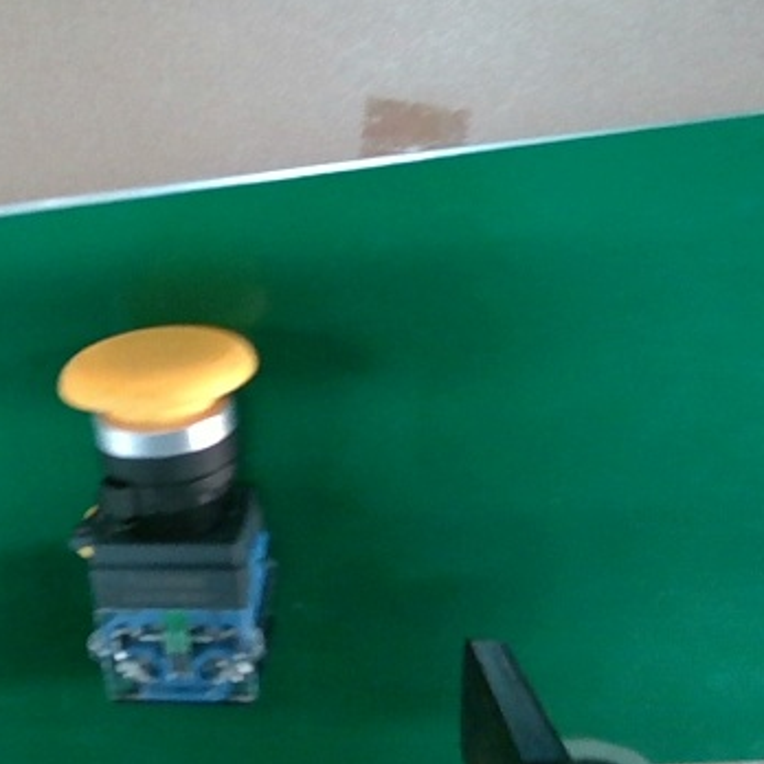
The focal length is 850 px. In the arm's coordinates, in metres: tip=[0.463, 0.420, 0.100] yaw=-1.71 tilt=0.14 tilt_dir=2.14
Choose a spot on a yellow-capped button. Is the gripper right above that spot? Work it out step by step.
Yellow-capped button: pixel (156, 378)
Where the gripper would land: (231, 626)
Error right in the picture: about -0.013 m
Error up in the picture: about 0.053 m
Picture right, in the arm's axes = (cos(yaw), sin(yaw)) = (cos(-1.71), sin(-1.71)) = (-0.139, -0.990)
Picture up, in the arm's axes = (-sin(yaw), cos(yaw)) = (0.990, -0.139)
Move = error right * picture right + error up * picture up = -0.013 * (-0.139, -0.990) + 0.053 * (0.990, -0.139) = (0.054, 0.006) m
Target = tip + move = (0.463, 0.420) + (0.054, 0.006) = (0.517, 0.426) m
Length of the move = sqrt(0.054^2 + 0.006^2) = 0.054 m
Lined up (within 0.02 m)? 0.054 >= 0.02, so no
